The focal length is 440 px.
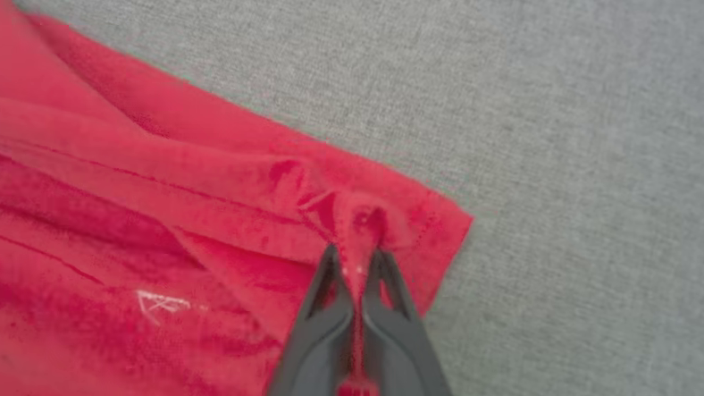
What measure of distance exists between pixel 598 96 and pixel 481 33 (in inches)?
2.05

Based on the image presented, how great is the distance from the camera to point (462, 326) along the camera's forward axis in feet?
0.478

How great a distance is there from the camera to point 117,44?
0.604ft

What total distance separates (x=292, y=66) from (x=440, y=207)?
0.267 feet

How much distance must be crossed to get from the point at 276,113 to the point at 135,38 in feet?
0.234

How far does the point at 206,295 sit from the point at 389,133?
88 millimetres

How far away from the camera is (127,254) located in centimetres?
15.4

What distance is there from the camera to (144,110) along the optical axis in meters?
0.172

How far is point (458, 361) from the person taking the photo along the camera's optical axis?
0.469ft

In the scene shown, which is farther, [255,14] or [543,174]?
[255,14]

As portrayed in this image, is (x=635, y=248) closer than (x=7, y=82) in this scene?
Yes

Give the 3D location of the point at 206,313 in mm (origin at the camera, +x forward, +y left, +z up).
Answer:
(145, 49, -39)

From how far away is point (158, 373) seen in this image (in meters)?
0.142

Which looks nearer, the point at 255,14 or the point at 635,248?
the point at 635,248

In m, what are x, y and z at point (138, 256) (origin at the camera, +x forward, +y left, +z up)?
(0.154, 0.076, -0.021)

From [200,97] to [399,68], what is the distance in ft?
0.259

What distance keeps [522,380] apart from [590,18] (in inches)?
5.85

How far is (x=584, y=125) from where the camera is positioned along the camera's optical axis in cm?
16.8

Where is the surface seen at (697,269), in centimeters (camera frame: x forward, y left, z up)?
(15.0, -12.2, -2.5)

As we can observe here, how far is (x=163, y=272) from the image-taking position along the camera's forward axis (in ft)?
0.496

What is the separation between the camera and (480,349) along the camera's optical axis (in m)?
0.144
